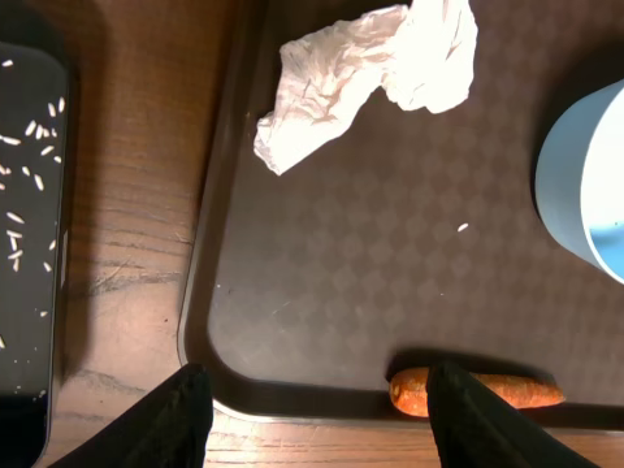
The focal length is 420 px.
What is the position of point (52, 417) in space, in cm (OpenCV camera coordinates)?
(-12.8, 9.1, 20.7)

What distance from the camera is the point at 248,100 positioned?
7.94 inches

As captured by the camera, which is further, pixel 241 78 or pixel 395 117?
pixel 395 117

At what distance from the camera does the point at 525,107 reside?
241mm

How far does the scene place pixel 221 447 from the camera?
0.765ft

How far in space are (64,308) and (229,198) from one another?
9.4cm

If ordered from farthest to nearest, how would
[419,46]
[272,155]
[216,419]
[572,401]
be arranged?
1. [572,401]
2. [216,419]
3. [272,155]
4. [419,46]

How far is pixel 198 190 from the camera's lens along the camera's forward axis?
0.206 m

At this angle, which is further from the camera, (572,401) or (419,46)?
(572,401)

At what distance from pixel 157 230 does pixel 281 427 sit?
0.130 metres

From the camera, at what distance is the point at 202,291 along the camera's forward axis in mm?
212

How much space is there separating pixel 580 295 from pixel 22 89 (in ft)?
1.087

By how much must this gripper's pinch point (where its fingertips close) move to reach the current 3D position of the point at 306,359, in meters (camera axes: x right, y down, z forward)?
(-0.003, 0.036, 0.140)

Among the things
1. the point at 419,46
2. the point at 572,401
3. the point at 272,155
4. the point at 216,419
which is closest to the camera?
the point at 419,46

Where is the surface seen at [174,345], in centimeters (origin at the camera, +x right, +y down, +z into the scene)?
(-7.0, 5.7, 21.7)

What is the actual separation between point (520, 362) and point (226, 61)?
253 millimetres

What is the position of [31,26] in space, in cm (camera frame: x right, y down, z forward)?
(-11.8, -8.7, 17.7)

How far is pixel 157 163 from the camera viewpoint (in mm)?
199

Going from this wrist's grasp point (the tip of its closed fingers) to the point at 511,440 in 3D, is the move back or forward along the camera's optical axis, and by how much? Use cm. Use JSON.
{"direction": "back", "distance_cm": 3.7}

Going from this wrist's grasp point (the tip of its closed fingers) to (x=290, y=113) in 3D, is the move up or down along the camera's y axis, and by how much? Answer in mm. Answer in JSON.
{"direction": "up", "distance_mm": 90}

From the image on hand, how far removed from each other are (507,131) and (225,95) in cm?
15.9

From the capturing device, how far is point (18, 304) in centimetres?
19.2

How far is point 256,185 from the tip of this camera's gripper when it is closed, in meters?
0.132

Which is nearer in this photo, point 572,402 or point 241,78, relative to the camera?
point 241,78

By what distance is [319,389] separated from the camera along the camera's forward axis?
24.0cm

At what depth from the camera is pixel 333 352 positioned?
238mm

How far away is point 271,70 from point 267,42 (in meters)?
0.013
